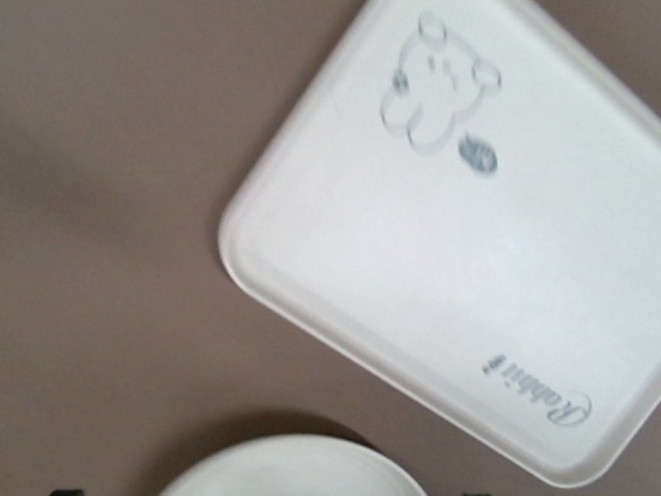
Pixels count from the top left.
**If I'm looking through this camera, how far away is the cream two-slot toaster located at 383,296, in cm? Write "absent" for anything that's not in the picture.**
absent

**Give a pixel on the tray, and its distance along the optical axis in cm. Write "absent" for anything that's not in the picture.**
521,234, 38.8 centimetres

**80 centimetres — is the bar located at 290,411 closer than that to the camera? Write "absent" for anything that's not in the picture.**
absent

